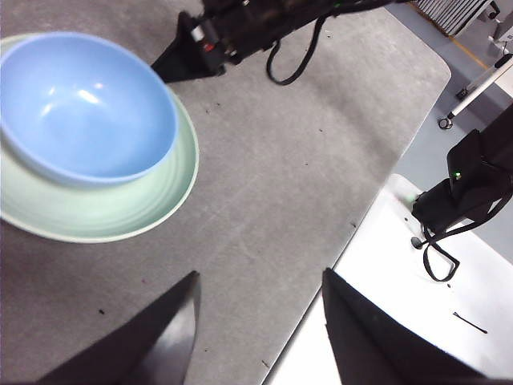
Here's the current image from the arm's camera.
From the jaws, the blue bowl at 90,116 is off to the left as seen in the photo.
The green plate at 52,210 reaches the blue bowl at 90,116 after moving, by the camera's directions, 1.6 centimeters right, 8.8 centimeters up and 3.6 centimeters forward.
